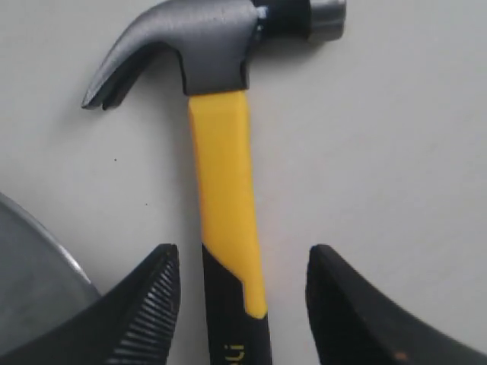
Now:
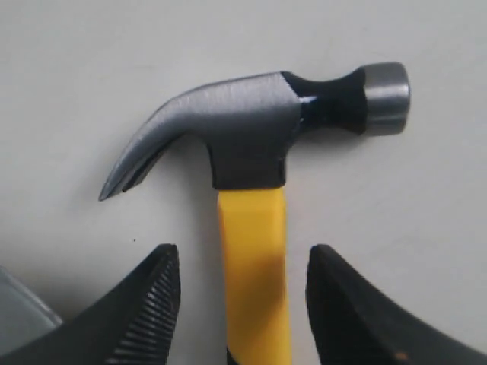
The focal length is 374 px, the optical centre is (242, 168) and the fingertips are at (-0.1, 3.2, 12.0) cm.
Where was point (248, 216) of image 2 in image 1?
[216, 117]
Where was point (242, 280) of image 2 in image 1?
[213, 176]
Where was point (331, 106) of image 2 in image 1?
[282, 17]
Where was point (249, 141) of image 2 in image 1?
[214, 47]
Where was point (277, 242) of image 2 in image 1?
[242, 140]
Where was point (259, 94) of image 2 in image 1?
[221, 5]
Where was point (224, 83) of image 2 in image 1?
out of view
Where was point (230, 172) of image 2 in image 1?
[198, 76]
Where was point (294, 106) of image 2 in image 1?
[252, 14]
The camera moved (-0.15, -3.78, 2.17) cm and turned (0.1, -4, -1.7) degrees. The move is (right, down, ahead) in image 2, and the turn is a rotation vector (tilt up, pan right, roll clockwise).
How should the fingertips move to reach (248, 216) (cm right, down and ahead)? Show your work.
In image 1: (216, 117)
Lens distortion: small
Without the rotation = (216, 117) rotated by (-0.1, 4, 1.7) degrees = (244, 117)
Shift in y = 117 - 216 = -99 px
Pixels from centre = 117 - 168 = -51 px
Depth = (focal length × move down - pixels from centre × move ahead) / shift = (374 × (-3.78) - (-51) × 2.17) / (-99) = (-1413.72 - (-110.67)) / (-99) = -1303.05 / (-99) = 13.2 cm
Right of the camera = (x - centre x) × depth / focal length = (248 - 242) × 13.2 / 374 = 0.2 cm
Down from the camera = (y - centre y) × depth / focal length = (216 - 168) × 13.2 / 374 = 1.7 cm
From the fingertips = (right, down, depth) - fingertips = (0.2, 1.7, 13.2) - (-0.1, 3.2, 12.0) = (0.3, -1.5, 1.2) cm
Would the fingertips close on that exact spot? no
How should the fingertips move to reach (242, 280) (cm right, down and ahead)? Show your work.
In image 1: (213, 176)
Lens distortion: small
Without the rotation = (213, 176) rotated by (-0.1, 4, 1.7) degrees = (239, 176)
Shift in y = 176 - 280 = -104 px
Pixels from centre = 176 - 168 = 8 px
Depth = (focal length × move down - pixels from centre × move ahead) / shift = (374 × (-3.78) - 8 × 2.17) / (-104) = (-1413.72 - 17.36) / (-104) = -1431.08 / (-104) = 13.8 cm
Right of the camera = (x - centre x) × depth / focal length = (242 - 242) × 13.8 / 374 = 0.0 cm
Down from the camera = (y - centre y) × depth / focal length = (280 - 168) × 13.8 / 374 = 4.1 cm
From the fingertips = (right, down, depth) - fingertips = (0.0, 4.1, 13.8) - (-0.1, 3.2, 12.0) = (0.1, 0.9, 1.8) cm
Would the fingertips close on that exact spot? maybe
